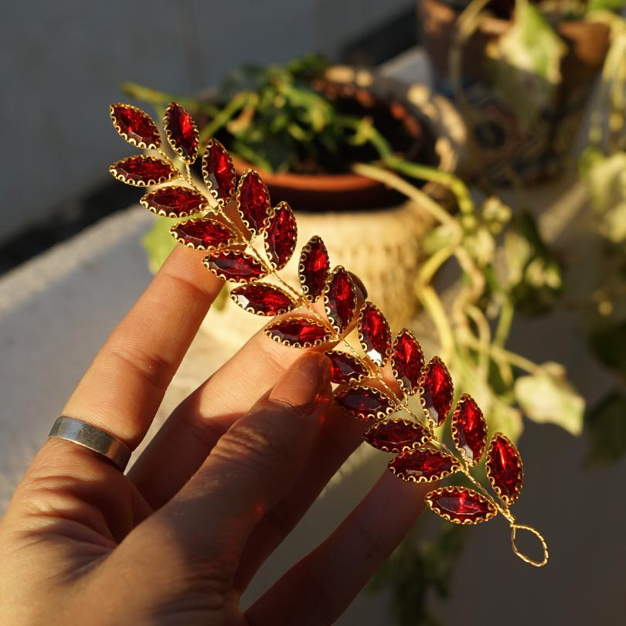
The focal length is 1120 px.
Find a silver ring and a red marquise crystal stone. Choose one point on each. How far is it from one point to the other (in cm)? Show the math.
Silver ring: at (92, 440), depth: about 27.8 cm
Red marquise crystal stone: at (460, 505), depth: about 27.5 cm
Difference across the image: about 9.2 cm
Depth difference = 27.8 - 27.5 = 0.3 cm
Distance = sqrt(difference across the image^2 + depth difference^2) = sqrt(9.2^2 + 0.3^2) = 9.2 cm
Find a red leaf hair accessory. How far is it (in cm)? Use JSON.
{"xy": [307, 326], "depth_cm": 28.5}
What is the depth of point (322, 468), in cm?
30.8
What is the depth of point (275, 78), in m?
0.375
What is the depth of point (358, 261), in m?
0.335
